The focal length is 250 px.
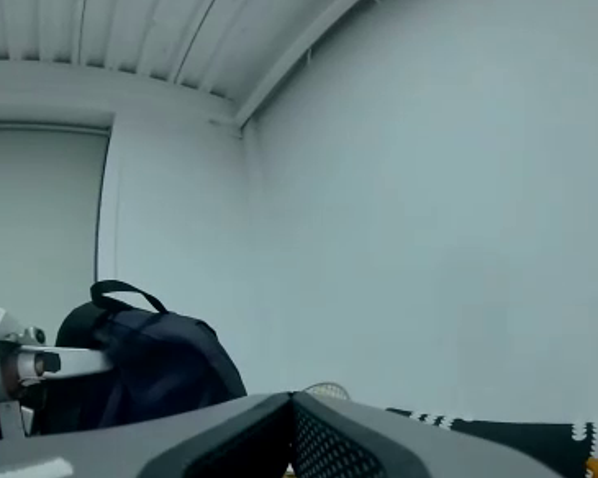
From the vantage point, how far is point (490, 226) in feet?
2.70

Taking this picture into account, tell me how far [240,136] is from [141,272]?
1.45 meters

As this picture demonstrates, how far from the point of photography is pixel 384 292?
1141 millimetres

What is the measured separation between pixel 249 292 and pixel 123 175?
1196 mm

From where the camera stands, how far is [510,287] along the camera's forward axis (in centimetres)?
73.9

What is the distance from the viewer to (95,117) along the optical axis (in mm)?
1493

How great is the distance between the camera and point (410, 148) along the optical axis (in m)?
1.11

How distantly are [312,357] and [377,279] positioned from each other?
2.168 ft

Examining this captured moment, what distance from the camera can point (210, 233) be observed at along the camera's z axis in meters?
1.71

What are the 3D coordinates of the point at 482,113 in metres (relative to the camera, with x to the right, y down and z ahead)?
(0.746, -0.542, 0.853)

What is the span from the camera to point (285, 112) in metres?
1.86

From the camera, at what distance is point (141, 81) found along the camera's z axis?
1.63 metres

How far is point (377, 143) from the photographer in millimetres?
1251

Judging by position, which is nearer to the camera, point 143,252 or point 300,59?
point 143,252

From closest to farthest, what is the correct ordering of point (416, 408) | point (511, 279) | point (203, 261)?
point (511, 279)
point (416, 408)
point (203, 261)

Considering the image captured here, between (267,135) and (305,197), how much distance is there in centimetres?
76.0

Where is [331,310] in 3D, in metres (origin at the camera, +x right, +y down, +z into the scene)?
(0.187, 0.402, 1.353)

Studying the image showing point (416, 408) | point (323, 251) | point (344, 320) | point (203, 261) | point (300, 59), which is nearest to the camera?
point (416, 408)

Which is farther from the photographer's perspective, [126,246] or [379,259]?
[126,246]

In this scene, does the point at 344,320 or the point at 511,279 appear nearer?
the point at 511,279

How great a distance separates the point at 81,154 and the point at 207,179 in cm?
98.6

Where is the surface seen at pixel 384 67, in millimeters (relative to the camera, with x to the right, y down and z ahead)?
(464, -964, 1234)

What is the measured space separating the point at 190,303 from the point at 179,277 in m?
0.18
